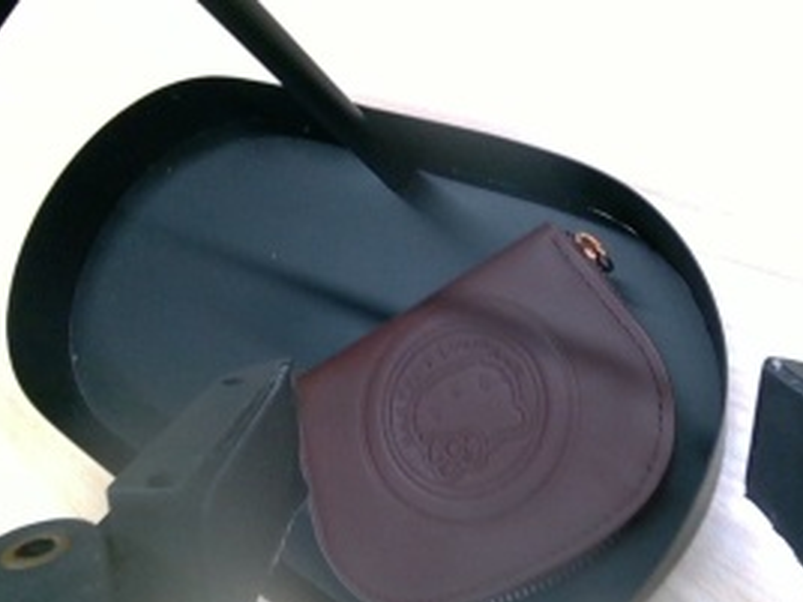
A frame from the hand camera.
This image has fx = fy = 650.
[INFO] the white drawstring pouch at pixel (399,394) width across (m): no white drawstring pouch in view
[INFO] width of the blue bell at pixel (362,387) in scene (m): no blue bell in this image
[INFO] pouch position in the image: (492,435)
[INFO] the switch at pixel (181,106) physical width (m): no switch in view
